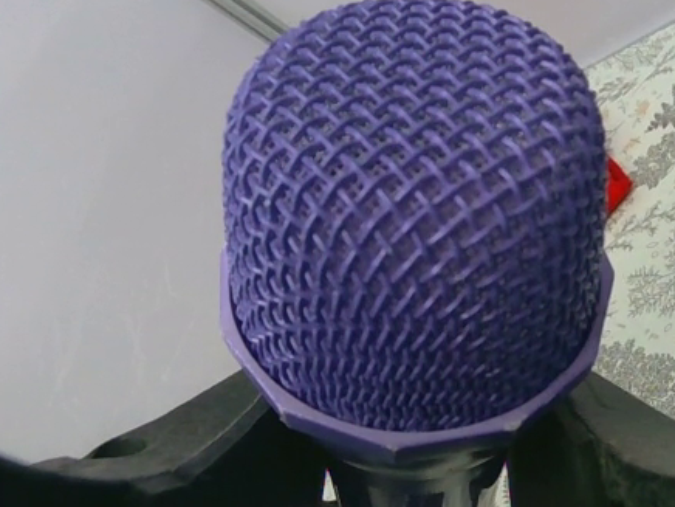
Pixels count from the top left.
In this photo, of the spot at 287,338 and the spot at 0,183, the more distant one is the spot at 0,183.
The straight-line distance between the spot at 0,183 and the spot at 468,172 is 851 mm.
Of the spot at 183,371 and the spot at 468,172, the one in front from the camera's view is the spot at 468,172.
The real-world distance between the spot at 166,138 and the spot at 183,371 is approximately 299 mm.
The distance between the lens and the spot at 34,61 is 850 mm.
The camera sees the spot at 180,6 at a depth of 936 mm.
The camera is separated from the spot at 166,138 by 900 mm.
